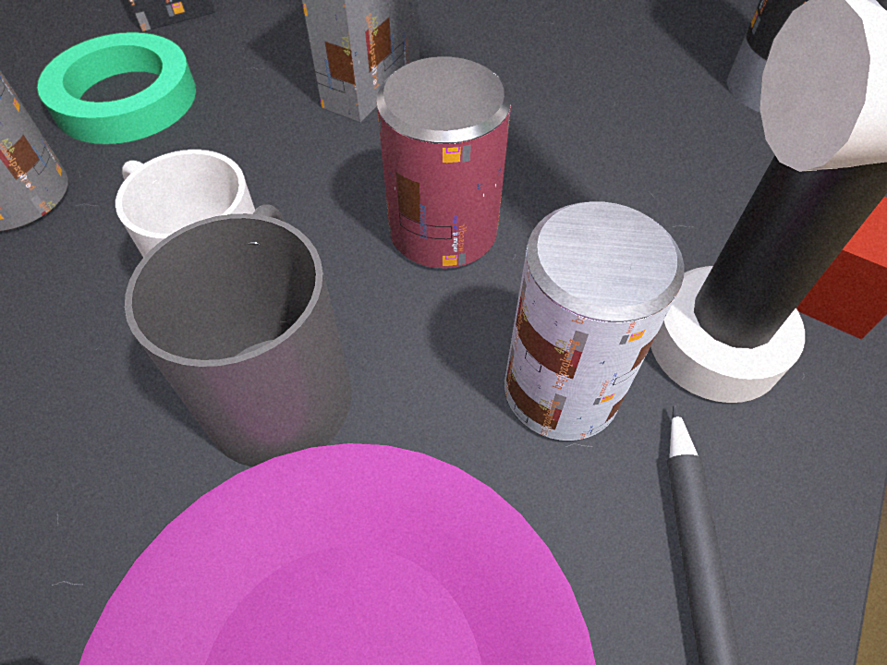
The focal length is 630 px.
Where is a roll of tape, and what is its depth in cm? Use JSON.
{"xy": [124, 113], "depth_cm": 46.6}
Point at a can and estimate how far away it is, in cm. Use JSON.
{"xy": [443, 159], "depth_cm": 33.3}
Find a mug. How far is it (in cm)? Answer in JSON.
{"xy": [236, 312], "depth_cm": 34.7}
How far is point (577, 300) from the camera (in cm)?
24.8
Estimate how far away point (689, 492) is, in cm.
31.2
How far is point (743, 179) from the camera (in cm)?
46.3
